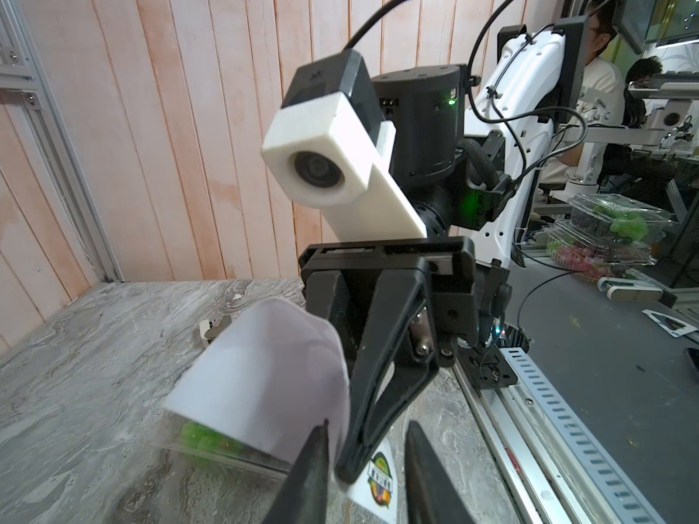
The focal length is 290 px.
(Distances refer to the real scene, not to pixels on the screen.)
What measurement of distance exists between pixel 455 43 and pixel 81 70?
2.370 ft

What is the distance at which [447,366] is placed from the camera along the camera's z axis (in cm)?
16.3

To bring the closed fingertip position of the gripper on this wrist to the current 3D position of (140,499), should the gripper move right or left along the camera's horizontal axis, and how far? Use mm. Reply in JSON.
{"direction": "left", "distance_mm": 218}

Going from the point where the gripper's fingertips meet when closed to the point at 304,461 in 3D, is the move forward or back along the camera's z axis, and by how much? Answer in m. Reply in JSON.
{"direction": "back", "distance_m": 0.019}

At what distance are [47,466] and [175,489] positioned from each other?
0.511 ft

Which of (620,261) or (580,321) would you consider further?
(620,261)

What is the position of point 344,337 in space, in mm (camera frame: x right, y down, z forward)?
(-2, 34, 142)

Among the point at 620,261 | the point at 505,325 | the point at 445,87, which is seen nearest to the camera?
the point at 445,87

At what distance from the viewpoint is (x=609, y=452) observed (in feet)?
1.053

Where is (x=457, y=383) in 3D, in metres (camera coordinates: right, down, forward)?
(0.157, 0.166, 0.414)

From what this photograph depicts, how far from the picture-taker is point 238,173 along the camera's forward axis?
2.199 ft

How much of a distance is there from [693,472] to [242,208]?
816 mm

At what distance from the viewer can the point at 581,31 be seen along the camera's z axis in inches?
12.66

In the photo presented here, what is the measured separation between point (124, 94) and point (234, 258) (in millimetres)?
362

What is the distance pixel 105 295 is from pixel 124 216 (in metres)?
0.169

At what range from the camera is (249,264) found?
75.2cm

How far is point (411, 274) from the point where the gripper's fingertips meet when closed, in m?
0.064

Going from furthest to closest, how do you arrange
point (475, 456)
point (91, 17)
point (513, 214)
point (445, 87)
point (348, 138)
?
1. point (91, 17)
2. point (513, 214)
3. point (475, 456)
4. point (445, 87)
5. point (348, 138)

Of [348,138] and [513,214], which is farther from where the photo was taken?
[513,214]

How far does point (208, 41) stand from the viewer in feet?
1.902

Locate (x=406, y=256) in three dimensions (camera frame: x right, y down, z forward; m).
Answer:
(0.028, -0.002, 0.141)

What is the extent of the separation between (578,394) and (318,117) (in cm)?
49.2

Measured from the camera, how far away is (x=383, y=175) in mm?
120

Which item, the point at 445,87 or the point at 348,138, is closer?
the point at 348,138

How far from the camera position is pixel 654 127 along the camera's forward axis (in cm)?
58.0

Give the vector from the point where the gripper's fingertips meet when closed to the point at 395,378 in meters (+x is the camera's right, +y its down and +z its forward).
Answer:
(0.018, 0.004, 0.056)

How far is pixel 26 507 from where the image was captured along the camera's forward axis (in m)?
0.306
